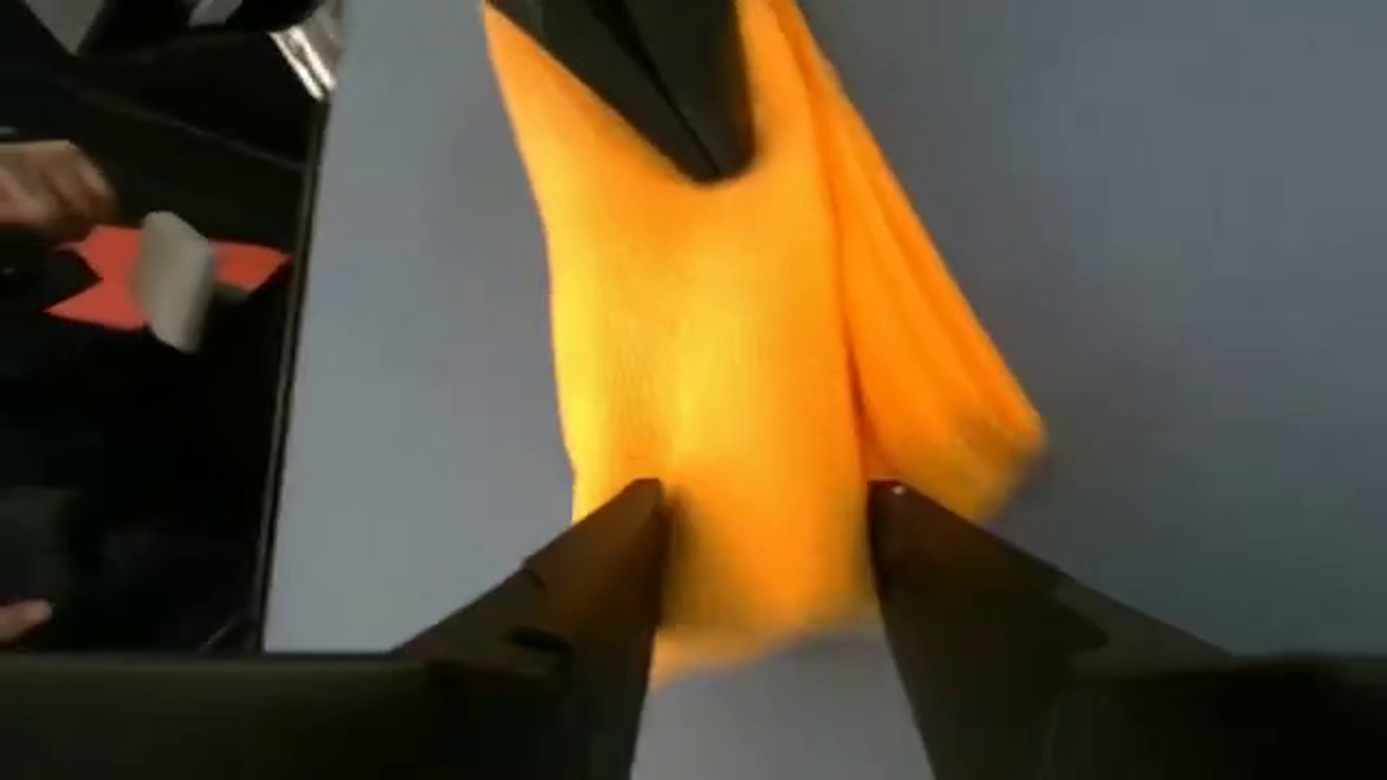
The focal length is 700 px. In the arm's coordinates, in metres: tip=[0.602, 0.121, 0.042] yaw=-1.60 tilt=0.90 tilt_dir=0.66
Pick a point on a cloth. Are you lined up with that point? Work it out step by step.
Cloth: pixel (783, 371)
Going straight down, the gripper lands at: (759, 510)
Offset right in the image ≈ 0.007 m
Offset up in the image ≈ 0.020 m
Image right, in the arm's axes = (cos(yaw), sin(yaw)) = (cos(-1.60), sin(-1.60)) = (-0.029, -1.000)
Image up, in the arm's axes = (-sin(yaw), cos(yaw)) = (1.000, -0.029)
Move = offset right · image right + offset up · image up = 0.007 · (-0.029, -1.000) + 0.020 · (1.000, -0.029) = (0.020, -0.008) m
Goal = tip + move = (0.602, 0.121) + (0.020, -0.008) = (0.622, 0.113) m
Length of the move = √(0.020² + (-0.008)²) = 0.022 m
Lined up (within 0.02 m)? 0.022 ≥ 0.02, so no
